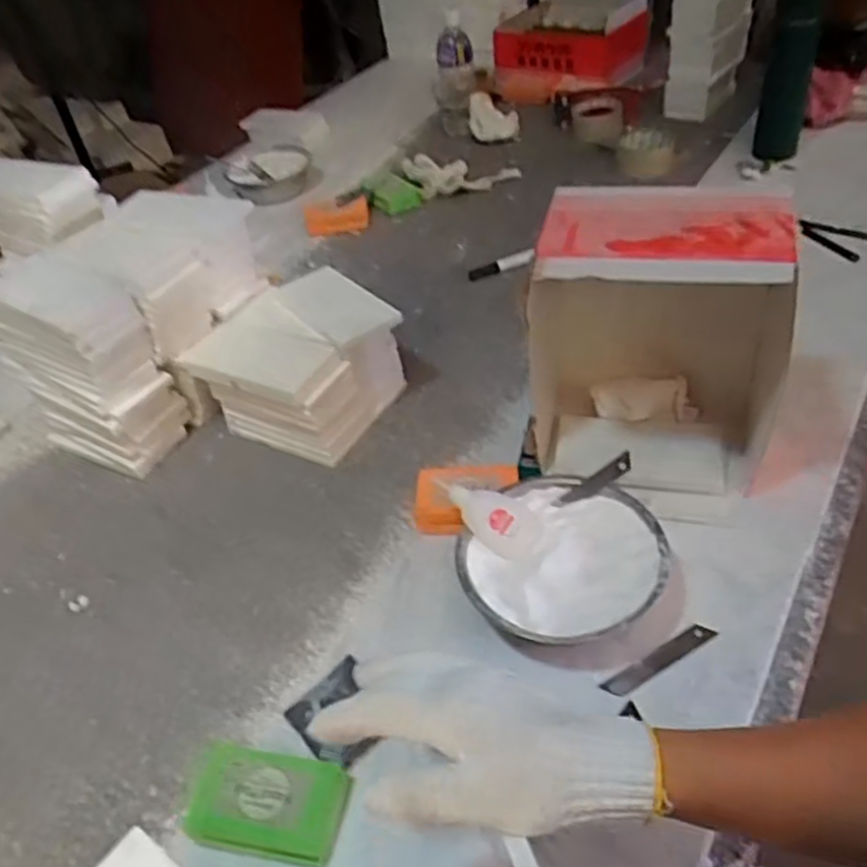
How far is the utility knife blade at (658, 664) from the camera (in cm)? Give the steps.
Edges: (608, 693), (710, 628)
Actual size ≈ 9.2 cm
Size in the image = sqrt((710 - 608)^2 + (693 - 628)^2) = 121 px
Focal length ≈ 750 px
Distance = focal length * actual size / size in the image = 750 * 9.2 / 121 = 57.0 cm
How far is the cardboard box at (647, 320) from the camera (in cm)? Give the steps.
Edges: (666, 186), (666, 490)
Actual size ≈ 26.3 cm
Size in the image = 490 - 186 = 304 px
Distance = focal length * actual size / size in the image = 750 * 26.3 / 304 = 64.9 cm
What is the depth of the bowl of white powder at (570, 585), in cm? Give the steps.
Edges: (456, 574), (683, 574)
Actual size ≈ 18.3 cm
Size in the image = 683 - 456 = 227 px
Distance = focal length * actual size / size in the image = 750 * 18.3 / 227 = 60.5 cm
